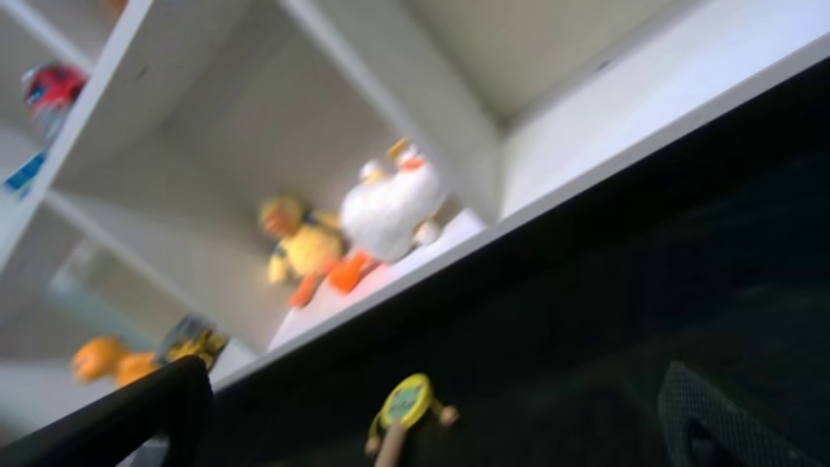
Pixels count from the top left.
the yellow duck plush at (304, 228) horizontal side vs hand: left
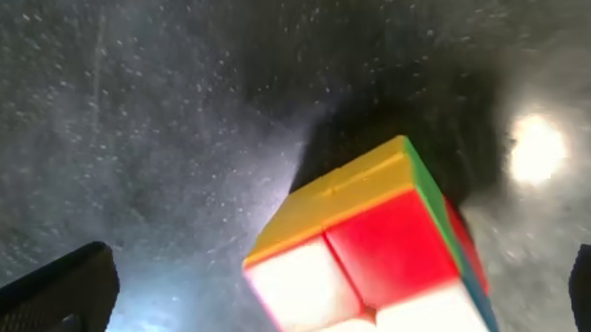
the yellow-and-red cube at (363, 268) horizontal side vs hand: right
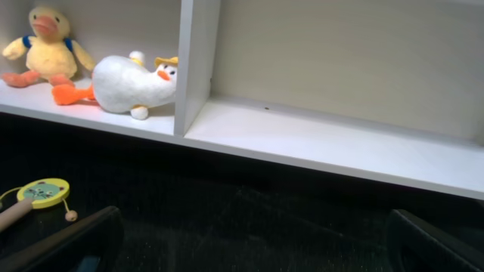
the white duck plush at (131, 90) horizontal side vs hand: left
